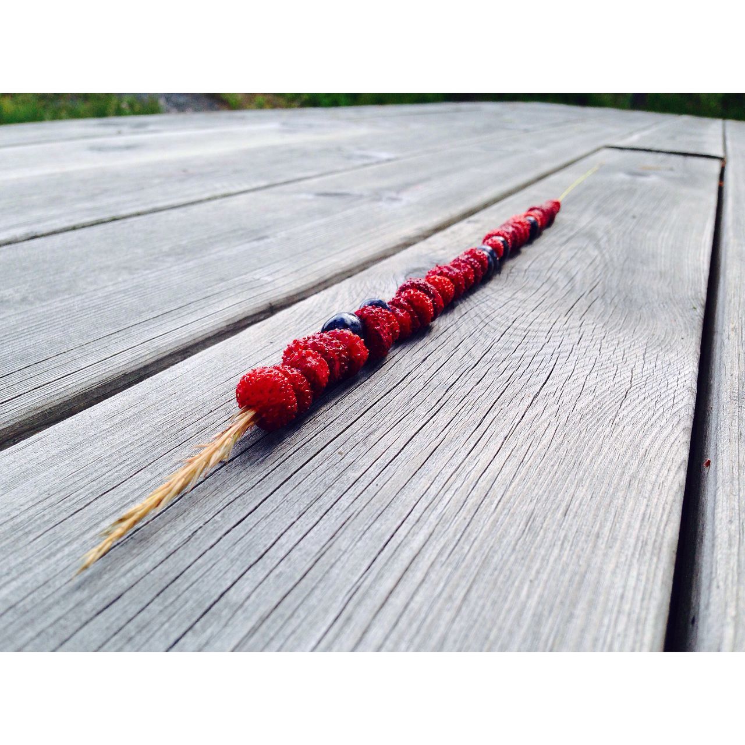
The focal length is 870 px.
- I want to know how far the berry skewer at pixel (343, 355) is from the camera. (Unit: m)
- Close to 0.194 meters.
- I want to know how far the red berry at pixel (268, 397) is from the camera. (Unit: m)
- Close to 0.174 meters.
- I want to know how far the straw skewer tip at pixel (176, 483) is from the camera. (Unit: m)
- Close to 0.154 meters.
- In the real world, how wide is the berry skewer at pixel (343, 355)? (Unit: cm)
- Close to 1.3 centimeters.
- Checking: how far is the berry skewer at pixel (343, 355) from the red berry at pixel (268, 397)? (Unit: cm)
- Estimated: 2.6 centimeters.
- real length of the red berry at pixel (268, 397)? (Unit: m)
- Probably 0.013 meters.
